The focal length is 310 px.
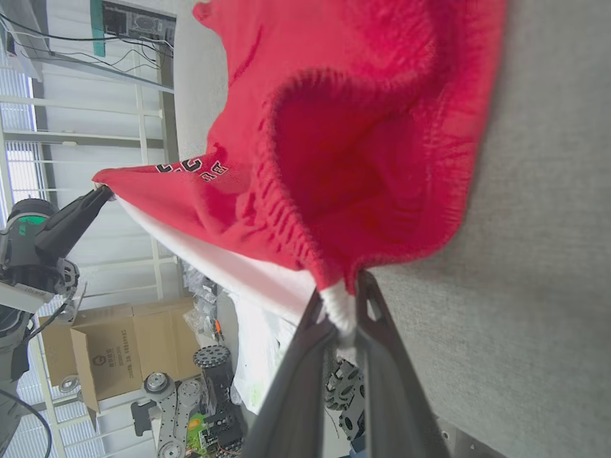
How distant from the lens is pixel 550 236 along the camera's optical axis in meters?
0.091

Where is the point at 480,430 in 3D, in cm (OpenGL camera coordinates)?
(7.3, -8.5, -11.7)

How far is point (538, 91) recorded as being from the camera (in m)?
0.093

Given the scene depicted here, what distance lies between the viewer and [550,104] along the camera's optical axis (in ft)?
0.297

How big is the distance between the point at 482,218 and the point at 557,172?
2.9cm

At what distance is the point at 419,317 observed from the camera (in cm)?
14.3

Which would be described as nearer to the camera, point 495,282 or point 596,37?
point 596,37

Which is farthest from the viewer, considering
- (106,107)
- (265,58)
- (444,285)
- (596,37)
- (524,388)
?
(106,107)

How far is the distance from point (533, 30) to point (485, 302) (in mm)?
93

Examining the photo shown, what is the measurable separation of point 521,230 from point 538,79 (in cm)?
4.8

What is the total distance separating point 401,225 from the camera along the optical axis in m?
0.131

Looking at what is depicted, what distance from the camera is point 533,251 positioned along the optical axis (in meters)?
0.096

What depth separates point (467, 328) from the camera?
120 mm

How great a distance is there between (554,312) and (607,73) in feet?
0.234

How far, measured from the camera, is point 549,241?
9.2 centimetres

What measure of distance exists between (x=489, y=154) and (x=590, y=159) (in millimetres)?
32

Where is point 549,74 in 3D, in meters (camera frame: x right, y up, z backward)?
(0.075, 0.048, -0.090)

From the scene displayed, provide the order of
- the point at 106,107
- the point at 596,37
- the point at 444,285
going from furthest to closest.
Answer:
the point at 106,107, the point at 444,285, the point at 596,37

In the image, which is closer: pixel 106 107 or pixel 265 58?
pixel 265 58

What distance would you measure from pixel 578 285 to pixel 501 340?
0.116 feet

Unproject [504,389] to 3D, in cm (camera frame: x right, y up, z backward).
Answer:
(7.6, -6.2, -10.7)

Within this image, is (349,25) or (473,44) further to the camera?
(349,25)

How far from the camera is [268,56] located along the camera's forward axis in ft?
0.766
